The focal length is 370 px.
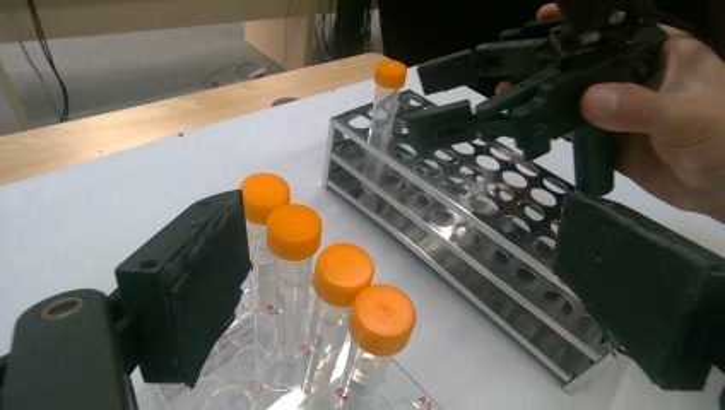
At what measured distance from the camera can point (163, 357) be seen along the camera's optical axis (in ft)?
0.23

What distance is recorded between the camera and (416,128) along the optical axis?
0.21 meters

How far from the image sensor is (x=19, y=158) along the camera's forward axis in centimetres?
33.0

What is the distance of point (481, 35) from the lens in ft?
3.79

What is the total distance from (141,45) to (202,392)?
2385 millimetres

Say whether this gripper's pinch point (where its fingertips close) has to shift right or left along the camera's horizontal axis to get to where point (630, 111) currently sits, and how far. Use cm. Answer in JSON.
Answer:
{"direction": "right", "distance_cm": 11.3}

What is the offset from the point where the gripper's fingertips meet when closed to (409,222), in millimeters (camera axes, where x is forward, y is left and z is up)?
(183, -28, -12)

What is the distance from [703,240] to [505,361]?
293 millimetres

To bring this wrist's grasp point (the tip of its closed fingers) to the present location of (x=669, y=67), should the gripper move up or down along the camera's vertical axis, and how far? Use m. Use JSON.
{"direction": "up", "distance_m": 0.068}

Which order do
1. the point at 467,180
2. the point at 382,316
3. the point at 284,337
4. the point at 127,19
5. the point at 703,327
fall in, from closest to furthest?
the point at 703,327
the point at 382,316
the point at 284,337
the point at 467,180
the point at 127,19

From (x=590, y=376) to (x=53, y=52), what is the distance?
2.42 meters

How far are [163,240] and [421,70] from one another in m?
0.24

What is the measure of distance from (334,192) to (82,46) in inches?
87.79

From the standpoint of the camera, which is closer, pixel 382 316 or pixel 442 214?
pixel 382 316

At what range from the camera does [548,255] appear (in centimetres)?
22.2

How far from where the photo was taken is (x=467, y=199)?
0.804ft

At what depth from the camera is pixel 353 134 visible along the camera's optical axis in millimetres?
283

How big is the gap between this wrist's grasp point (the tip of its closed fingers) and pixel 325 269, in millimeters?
33

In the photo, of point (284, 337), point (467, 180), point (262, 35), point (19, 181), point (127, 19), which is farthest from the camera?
point (262, 35)

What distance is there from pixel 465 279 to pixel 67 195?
30.7cm

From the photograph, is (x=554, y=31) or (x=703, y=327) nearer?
(x=703, y=327)

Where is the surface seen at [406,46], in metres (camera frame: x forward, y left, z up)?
(1.438, -0.171, 0.614)

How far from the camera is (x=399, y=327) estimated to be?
0.381 ft

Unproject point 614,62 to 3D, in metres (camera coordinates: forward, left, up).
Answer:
(0.178, -0.122, 0.069)

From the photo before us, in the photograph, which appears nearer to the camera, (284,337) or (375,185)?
(284,337)

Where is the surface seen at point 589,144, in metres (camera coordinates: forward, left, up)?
(0.222, -0.137, 0.037)

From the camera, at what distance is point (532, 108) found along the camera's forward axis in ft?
0.60
